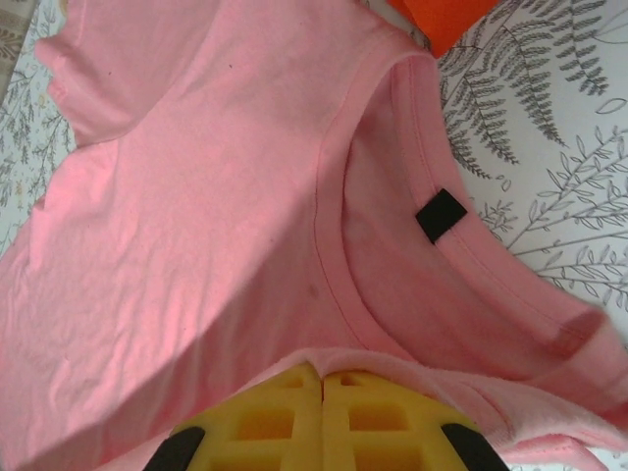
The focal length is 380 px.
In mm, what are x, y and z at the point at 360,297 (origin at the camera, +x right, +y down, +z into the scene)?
(23, 34, 206)

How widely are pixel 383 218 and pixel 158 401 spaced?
235 millimetres

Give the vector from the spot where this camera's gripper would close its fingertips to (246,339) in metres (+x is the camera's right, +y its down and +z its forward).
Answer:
(-0.047, 0.032, 0.156)

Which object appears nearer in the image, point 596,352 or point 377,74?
point 596,352

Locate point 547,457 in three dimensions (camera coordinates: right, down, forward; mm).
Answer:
(99, 95, 162)

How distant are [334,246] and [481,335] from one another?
8.5cm

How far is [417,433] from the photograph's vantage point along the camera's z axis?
6.1 cm

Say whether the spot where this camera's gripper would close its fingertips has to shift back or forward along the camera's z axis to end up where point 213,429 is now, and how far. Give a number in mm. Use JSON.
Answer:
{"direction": "back", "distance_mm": 31}

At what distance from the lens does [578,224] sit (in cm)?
15.5

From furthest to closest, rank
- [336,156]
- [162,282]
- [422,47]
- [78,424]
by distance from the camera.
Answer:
[78,424] > [162,282] > [336,156] > [422,47]

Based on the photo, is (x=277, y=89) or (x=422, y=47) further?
(x=277, y=89)

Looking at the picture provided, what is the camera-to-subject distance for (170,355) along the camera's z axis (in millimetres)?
288

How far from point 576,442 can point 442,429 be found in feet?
0.45

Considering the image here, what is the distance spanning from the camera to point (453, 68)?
0.568 feet

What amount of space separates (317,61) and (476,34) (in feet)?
0.26

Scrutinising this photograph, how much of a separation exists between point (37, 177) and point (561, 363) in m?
0.43

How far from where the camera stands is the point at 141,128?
0.28 metres

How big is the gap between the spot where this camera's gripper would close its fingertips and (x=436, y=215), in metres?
0.11

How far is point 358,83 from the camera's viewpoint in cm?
19.6

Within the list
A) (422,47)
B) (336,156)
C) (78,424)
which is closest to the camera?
(422,47)

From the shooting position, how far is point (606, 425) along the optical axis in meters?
0.15

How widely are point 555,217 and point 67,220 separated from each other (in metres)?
0.37

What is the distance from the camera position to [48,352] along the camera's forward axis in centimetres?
38.0

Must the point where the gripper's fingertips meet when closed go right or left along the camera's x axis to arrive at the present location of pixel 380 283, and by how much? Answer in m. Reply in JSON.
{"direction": "right", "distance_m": 0.032}

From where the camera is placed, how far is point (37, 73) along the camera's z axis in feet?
1.12

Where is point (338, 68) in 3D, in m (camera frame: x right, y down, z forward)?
(0.011, -0.088, 0.201)
